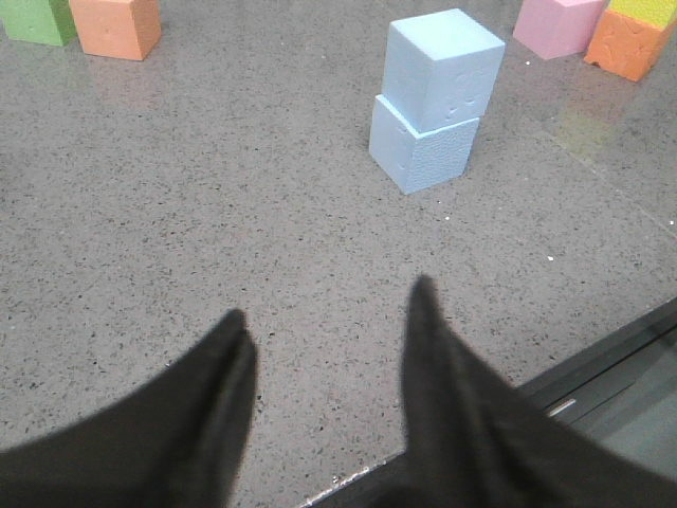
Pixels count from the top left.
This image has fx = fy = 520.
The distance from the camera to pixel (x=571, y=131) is 499 mm.
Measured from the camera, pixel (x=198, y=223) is 389 mm away.
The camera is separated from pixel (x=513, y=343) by 336 mm.
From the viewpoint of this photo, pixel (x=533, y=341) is 339 mm away.
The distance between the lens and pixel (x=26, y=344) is 315 mm.
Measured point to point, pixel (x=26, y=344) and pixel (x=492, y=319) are 292 mm apart.
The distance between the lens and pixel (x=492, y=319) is 348 mm.
